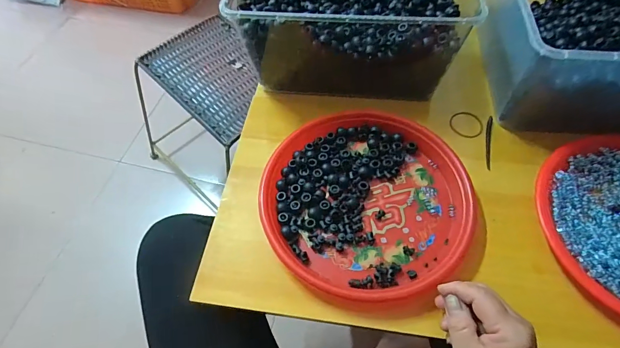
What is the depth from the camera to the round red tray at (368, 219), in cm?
41.6
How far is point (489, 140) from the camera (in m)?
0.45
